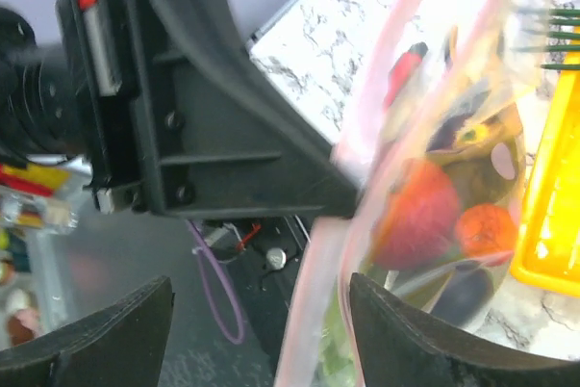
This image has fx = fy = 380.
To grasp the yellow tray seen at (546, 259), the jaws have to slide right.
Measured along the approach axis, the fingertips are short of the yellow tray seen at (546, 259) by 5.0 inches.
